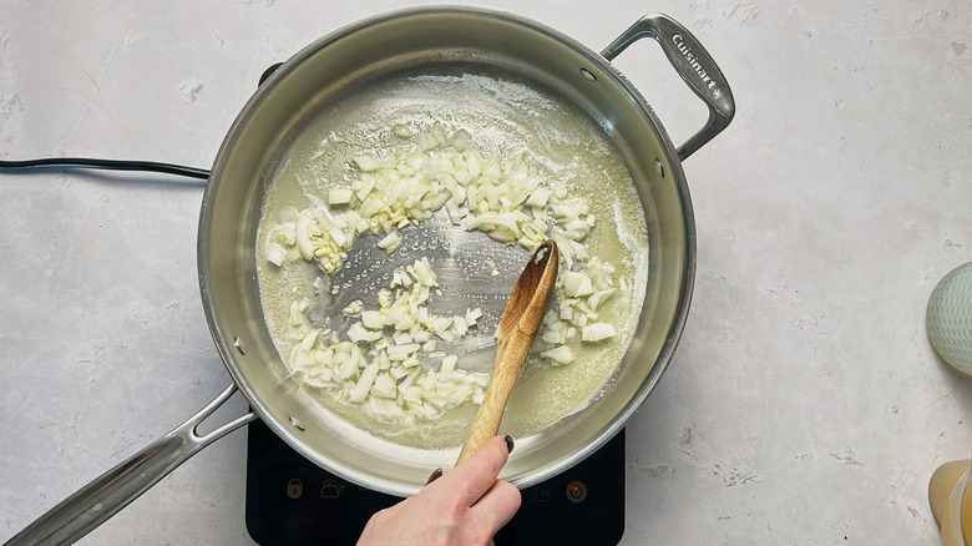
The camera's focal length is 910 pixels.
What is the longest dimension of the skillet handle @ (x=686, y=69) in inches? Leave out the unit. 3.3
